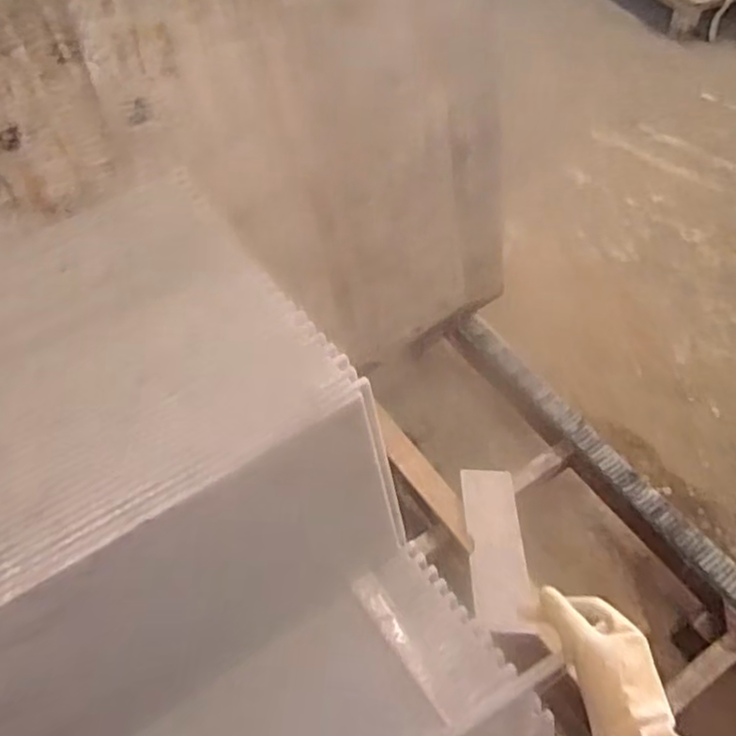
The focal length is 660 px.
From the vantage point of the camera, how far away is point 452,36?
43.20 inches

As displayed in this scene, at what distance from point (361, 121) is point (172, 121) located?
1.098 feet

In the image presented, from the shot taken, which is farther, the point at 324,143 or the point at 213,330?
the point at 324,143

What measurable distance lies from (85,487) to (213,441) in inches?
5.26

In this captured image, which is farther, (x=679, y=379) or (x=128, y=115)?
(x=679, y=379)

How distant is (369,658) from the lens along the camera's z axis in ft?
2.779

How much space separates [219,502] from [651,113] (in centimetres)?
212.8

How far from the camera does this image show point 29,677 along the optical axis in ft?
2.281

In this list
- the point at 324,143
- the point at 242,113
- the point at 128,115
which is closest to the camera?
the point at 128,115

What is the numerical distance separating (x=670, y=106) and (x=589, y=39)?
1.233 feet

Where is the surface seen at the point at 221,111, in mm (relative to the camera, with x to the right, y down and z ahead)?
(-220, -386, 943)

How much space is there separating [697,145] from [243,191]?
1.715 meters

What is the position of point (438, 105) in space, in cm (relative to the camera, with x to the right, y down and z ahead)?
(12.7, -48.1, 115.9)

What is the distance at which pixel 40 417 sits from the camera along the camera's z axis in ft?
2.357

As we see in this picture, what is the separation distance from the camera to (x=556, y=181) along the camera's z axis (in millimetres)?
1903

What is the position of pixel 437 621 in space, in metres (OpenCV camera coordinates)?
(0.087, 0.321, 0.886)

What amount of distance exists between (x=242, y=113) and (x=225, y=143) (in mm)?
52

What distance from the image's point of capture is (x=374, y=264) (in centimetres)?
126.7

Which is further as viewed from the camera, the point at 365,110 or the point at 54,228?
the point at 365,110

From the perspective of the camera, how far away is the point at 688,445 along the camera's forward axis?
1.487 meters

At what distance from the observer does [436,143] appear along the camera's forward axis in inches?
47.26

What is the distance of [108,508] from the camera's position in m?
0.658

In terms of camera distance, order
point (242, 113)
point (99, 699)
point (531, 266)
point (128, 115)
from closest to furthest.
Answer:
point (99, 699) → point (128, 115) → point (242, 113) → point (531, 266)
